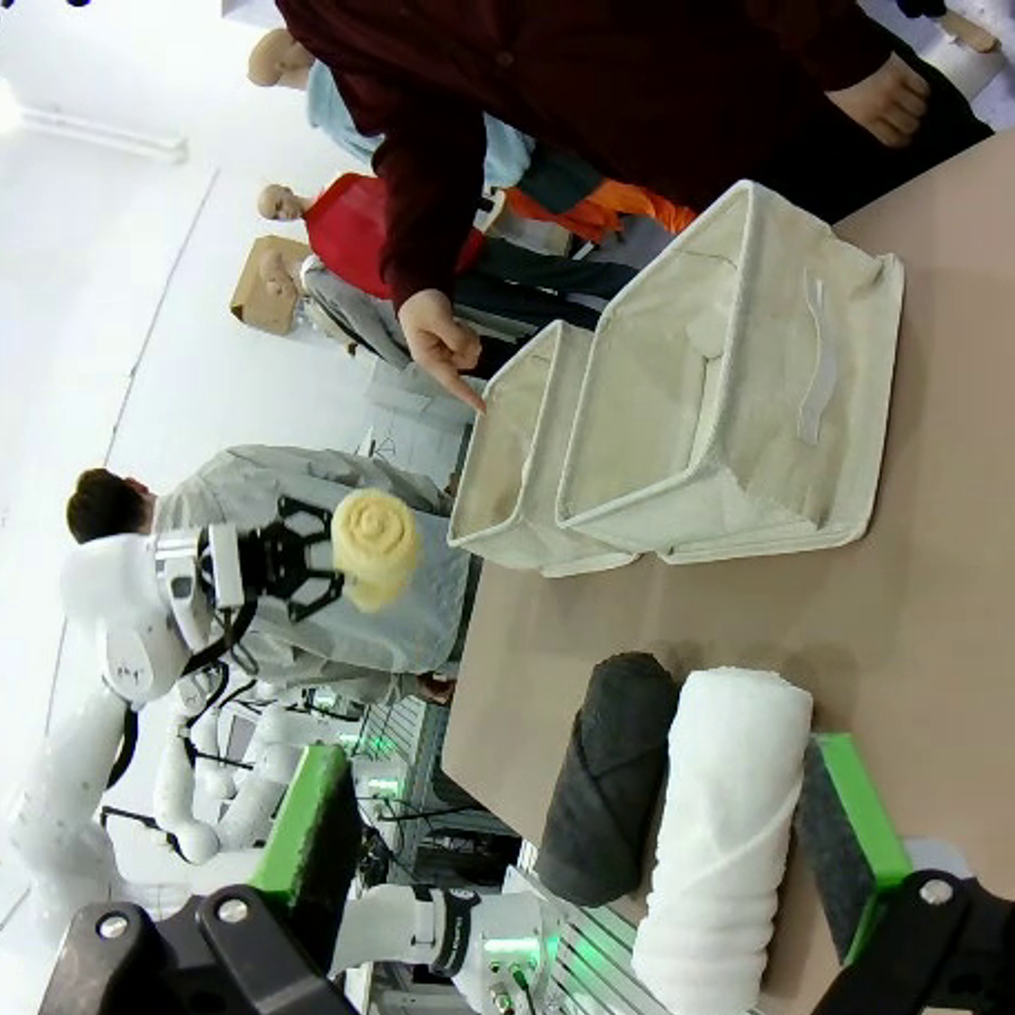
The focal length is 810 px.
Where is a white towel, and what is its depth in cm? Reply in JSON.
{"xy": [738, 738], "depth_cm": 46.6}
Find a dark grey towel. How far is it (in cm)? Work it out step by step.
Location: (616, 765)
Opposite edges: (580, 905), (639, 654)
Size in pixels = √((639 - 580)² + (905 - 654)²) = 258 px
True size ≈ 21.2 cm
Depth = focal length · true size / size in pixels = 810 · 21.2 / 258 = 66.6 cm
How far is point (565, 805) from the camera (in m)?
0.633
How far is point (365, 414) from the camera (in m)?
4.886
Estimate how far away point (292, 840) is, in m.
0.111
